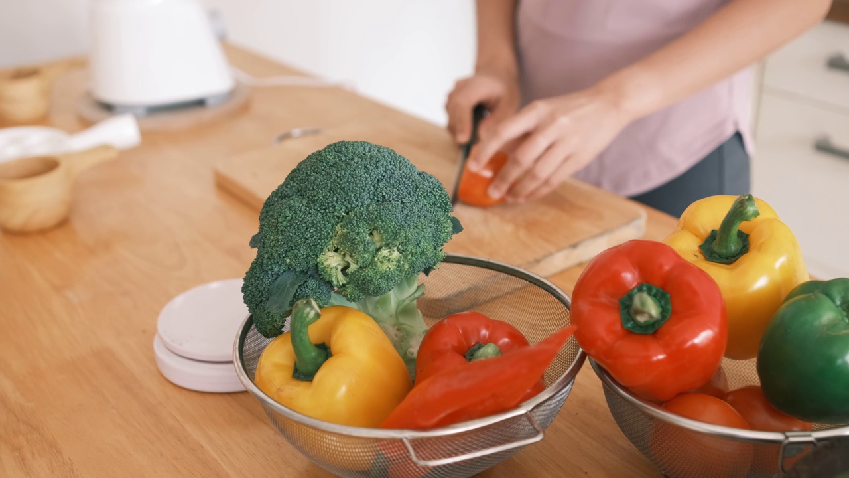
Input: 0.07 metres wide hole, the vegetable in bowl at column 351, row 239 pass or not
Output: no
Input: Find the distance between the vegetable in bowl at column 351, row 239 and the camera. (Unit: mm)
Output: about 731 millimetres
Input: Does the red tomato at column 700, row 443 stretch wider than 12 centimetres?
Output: no
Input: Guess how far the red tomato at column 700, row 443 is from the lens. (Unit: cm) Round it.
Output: about 66 centimetres
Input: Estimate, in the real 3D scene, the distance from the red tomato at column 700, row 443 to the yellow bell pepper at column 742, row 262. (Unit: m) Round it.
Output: about 0.13 metres
